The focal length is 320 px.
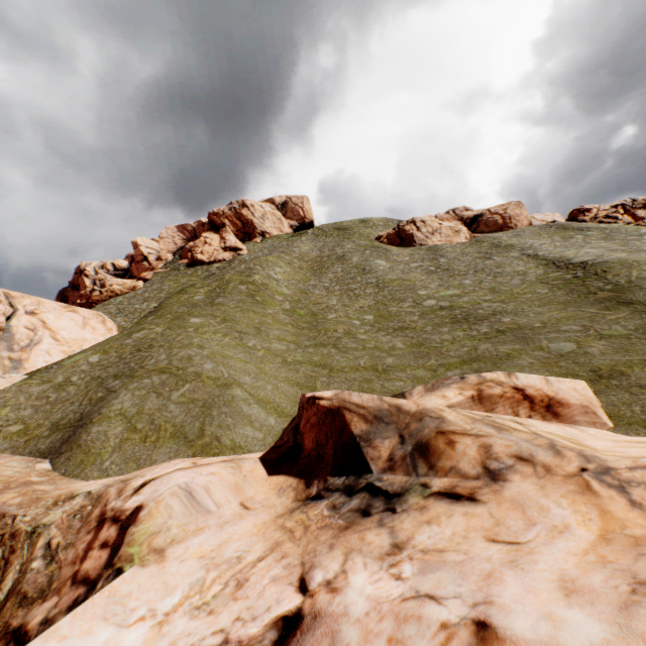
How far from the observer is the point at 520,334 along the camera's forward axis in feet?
63.7

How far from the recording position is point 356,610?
4.49 m

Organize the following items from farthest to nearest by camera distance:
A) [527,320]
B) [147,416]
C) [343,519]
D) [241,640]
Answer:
[527,320]
[147,416]
[343,519]
[241,640]

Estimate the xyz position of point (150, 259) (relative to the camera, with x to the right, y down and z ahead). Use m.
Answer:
(-38.36, -14.06, 72.00)

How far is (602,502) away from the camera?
538cm

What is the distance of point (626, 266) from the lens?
74.9 feet

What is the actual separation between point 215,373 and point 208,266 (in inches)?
2089

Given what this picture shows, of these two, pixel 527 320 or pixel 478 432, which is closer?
pixel 478 432

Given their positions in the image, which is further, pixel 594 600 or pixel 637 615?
pixel 594 600

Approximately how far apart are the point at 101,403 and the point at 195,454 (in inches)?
271

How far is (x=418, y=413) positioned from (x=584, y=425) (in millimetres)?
6108

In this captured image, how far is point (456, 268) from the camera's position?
3775cm

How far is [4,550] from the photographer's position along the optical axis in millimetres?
8359

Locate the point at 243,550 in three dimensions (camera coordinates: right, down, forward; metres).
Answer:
(-1.73, 4.97, 7.06)

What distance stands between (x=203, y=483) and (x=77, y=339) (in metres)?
24.3

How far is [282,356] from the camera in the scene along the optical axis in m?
21.7

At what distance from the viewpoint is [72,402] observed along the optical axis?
16.8 metres

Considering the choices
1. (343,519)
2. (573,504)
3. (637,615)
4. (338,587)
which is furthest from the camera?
(343,519)

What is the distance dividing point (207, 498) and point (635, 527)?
8.72 meters

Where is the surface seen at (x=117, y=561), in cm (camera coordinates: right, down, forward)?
(-448, 520, 704)

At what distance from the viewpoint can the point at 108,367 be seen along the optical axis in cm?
1956

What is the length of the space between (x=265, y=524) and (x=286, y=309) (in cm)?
2415
